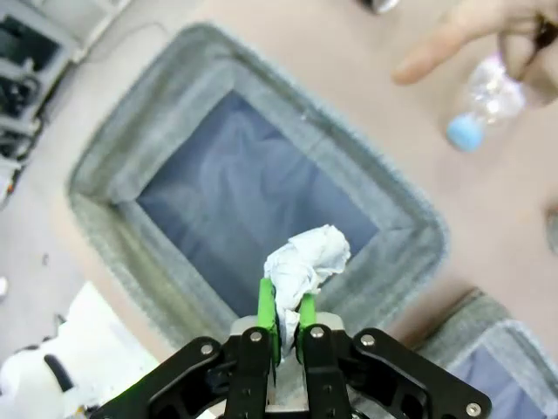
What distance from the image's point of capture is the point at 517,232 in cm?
26.2

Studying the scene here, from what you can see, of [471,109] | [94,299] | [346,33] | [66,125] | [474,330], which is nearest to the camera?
[474,330]

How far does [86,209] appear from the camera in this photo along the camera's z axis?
0.278 m

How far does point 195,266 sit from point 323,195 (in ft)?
0.480

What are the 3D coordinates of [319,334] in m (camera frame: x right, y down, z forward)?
(0.014, 0.040, 0.103)

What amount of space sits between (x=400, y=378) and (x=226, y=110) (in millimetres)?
293

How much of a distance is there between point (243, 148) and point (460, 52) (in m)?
0.259

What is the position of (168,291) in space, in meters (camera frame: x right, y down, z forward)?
(-0.104, 0.072, 0.291)

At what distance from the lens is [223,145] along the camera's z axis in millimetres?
313

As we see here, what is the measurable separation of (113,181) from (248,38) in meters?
0.216

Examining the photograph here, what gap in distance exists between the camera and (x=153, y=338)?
332mm

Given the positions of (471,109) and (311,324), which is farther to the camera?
(471,109)

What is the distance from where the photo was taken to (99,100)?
54.45 inches

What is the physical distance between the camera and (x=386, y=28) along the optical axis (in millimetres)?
288

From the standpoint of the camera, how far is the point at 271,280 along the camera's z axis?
0.136 meters

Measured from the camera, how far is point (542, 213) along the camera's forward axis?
25.5cm
